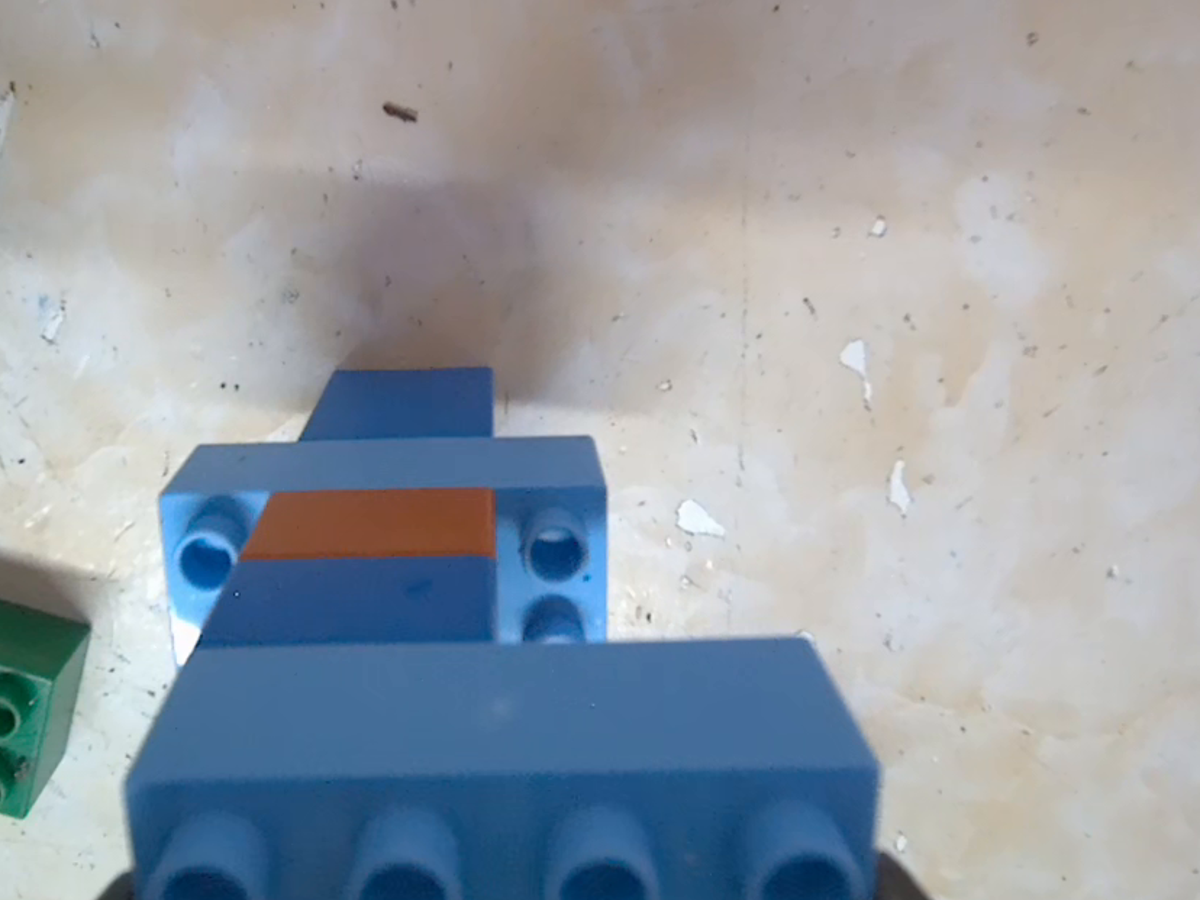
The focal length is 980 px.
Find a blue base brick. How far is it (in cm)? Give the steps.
Location: (500, 864)
Opposite edges: (141, 882), (871, 871)
Apparent span = sqrt((871 - 141)**2 + (882 - 871)**2) = 730 px
Actual span ~ 6.0 cm
Depth = focal length * actual span / apparent span = 980 * 6.0 / 730 = 8.1 cm
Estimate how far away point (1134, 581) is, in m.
0.203
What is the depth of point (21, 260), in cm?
18.8
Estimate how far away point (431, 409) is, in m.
0.174
